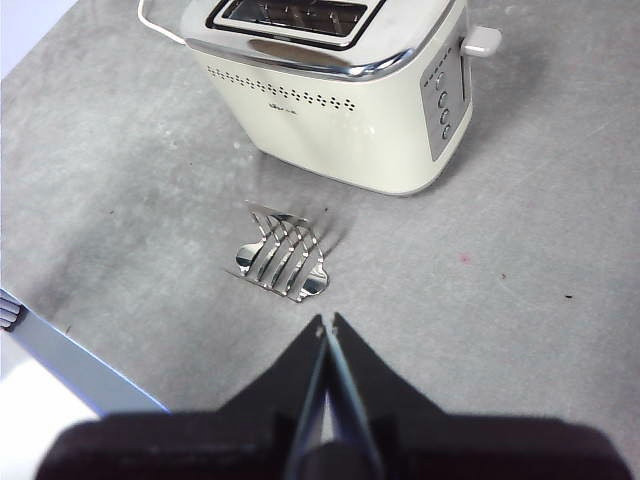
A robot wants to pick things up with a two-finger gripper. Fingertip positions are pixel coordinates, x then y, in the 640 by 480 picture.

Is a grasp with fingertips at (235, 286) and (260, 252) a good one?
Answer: No

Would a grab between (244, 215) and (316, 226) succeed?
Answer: Yes

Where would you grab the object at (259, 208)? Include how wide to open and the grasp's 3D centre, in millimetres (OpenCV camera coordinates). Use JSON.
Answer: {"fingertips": [[243, 215], [316, 228]], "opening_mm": 88, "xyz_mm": [-51, -18, 470]}

